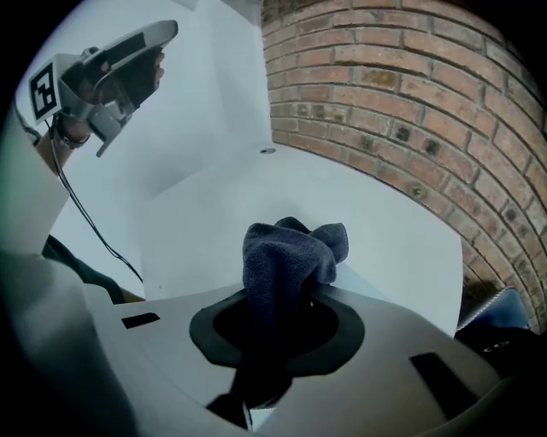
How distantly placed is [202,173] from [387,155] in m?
0.59

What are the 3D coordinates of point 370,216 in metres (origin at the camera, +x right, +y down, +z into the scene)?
(0.195, -0.003, 0.234)

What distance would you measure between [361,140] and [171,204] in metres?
0.58

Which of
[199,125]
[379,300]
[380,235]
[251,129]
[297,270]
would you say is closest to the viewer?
[297,270]

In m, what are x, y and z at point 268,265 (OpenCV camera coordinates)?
(-0.005, 0.032, 0.084)

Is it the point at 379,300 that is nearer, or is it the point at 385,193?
the point at 379,300

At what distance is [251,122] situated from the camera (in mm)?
466

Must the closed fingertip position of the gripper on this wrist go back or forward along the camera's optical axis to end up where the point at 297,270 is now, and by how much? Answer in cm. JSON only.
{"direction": "back", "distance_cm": 2.3}

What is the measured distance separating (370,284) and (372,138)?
357mm

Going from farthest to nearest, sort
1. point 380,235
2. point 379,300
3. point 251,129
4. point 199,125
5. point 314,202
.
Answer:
1. point 251,129
2. point 199,125
3. point 314,202
4. point 380,235
5. point 379,300

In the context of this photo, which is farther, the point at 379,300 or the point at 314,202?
the point at 314,202

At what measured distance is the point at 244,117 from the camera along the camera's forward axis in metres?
0.44

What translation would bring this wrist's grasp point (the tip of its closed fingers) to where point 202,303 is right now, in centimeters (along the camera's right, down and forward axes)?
(-9.3, 6.3, 3.6)

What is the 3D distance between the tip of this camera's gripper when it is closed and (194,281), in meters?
0.15

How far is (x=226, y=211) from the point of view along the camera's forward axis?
27.4 cm

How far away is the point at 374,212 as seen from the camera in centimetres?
24.1

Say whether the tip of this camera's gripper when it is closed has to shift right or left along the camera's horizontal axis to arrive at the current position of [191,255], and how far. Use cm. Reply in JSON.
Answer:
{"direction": "left", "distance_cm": 14.6}

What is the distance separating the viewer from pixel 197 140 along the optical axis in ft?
1.26

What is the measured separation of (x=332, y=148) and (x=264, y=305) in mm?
464

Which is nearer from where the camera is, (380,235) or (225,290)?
(225,290)

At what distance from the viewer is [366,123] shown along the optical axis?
0.847ft

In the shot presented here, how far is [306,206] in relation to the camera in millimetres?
264

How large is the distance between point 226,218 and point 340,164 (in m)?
0.39

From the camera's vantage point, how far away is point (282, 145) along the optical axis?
53.7 centimetres

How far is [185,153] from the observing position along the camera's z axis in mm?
383

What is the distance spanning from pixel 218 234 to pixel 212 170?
31.2 centimetres

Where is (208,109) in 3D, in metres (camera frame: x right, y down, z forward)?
(-0.242, -0.383, 0.345)
